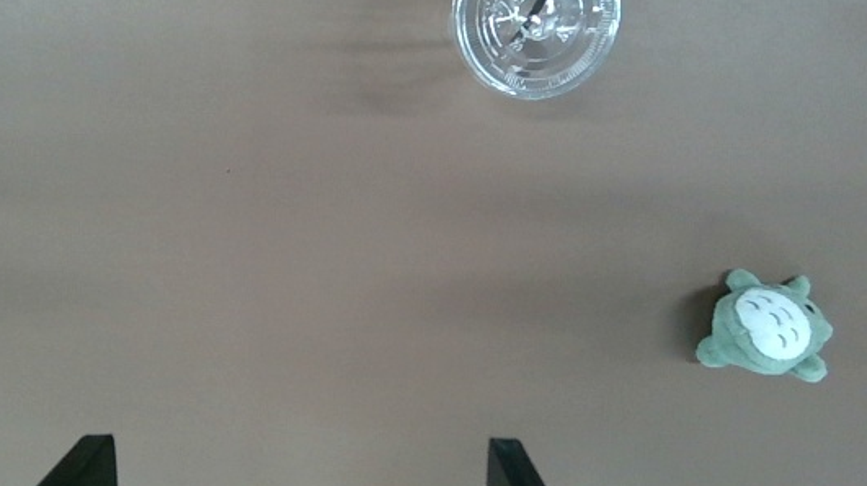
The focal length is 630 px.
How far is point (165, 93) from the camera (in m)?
0.519
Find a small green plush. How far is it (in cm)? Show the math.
Pixel: (768, 328)
Endpoints: (715, 315), (831, 332)
Apparent span = √((831 − 715)² + (332 − 315)²) = 117 px
Real span ≈ 10.0 cm
Distance from the camera = focal length × real span ÷ apparent span = 630 × 10.0 ÷ 117 = 53.8 cm
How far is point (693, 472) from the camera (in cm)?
63.3
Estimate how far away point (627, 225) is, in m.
0.559
